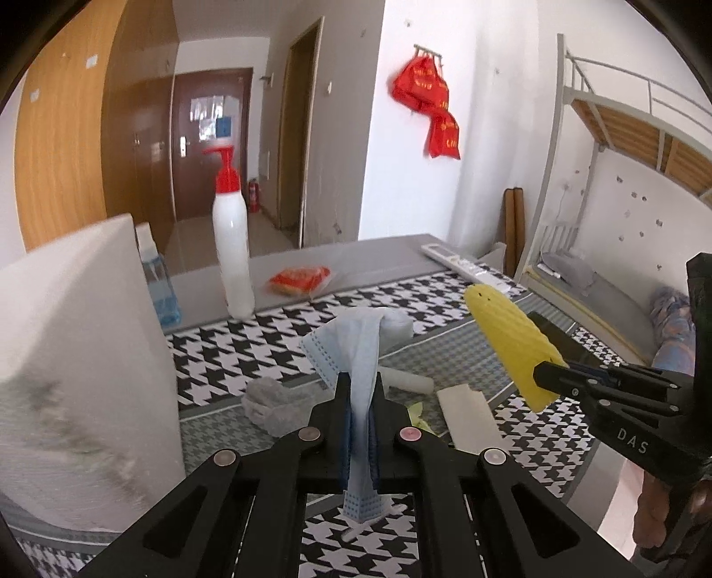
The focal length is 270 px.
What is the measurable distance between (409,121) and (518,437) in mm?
1475

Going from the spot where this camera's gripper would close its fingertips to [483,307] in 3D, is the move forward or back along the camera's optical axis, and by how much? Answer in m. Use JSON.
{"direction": "forward", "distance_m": 0.050}

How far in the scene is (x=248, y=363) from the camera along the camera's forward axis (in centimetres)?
25.6

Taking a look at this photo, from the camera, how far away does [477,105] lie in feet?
4.209

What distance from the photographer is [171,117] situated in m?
2.122

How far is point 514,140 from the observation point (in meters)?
1.596

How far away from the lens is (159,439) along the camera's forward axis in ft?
0.414

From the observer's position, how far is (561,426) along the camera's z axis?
20.9 centimetres

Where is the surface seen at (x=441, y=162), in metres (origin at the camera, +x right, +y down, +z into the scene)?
(0.498, -0.881, 1.416)

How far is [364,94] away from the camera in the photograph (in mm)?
1067

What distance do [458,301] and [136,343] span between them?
1.291 ft

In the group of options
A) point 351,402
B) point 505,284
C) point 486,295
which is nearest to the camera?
point 351,402

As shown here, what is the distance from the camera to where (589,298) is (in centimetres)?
109.1

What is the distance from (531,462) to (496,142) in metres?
2.084

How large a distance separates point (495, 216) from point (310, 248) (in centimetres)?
201.1

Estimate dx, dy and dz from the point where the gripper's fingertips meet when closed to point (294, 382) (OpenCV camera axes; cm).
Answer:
(-5.9, 3.4, 11.4)

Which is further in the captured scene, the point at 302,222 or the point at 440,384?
the point at 302,222

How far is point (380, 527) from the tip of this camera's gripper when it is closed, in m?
0.114

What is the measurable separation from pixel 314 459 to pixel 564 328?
0.462 meters

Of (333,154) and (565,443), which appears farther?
(333,154)

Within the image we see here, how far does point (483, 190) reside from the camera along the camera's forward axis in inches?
68.02

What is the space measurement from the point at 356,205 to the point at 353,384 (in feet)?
4.621

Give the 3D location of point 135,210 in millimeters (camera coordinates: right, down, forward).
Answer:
(-1408, -629, 1223)

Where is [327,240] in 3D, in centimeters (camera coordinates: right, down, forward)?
(-20.7, -45.8, 178.8)

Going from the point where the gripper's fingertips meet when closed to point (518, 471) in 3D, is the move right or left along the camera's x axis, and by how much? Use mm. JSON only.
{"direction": "right", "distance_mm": 42}

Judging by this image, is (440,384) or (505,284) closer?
(440,384)

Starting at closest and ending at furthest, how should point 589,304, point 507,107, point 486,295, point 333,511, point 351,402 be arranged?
point 351,402, point 333,511, point 486,295, point 589,304, point 507,107
